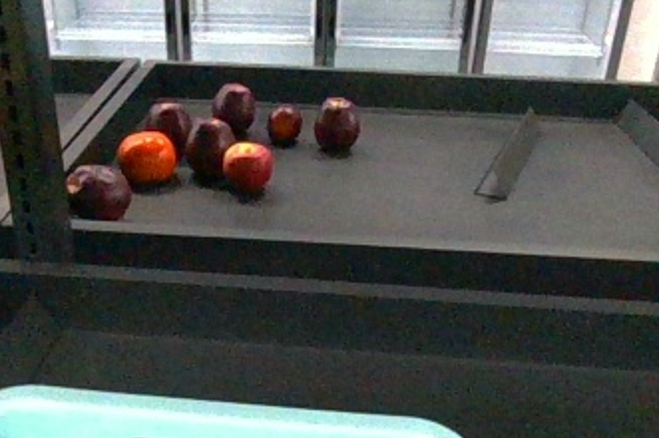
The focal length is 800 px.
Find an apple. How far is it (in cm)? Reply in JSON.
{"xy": [249, 162], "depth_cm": 114.8}
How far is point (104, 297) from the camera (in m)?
0.83
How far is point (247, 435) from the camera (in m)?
0.44
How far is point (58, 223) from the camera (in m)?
0.84
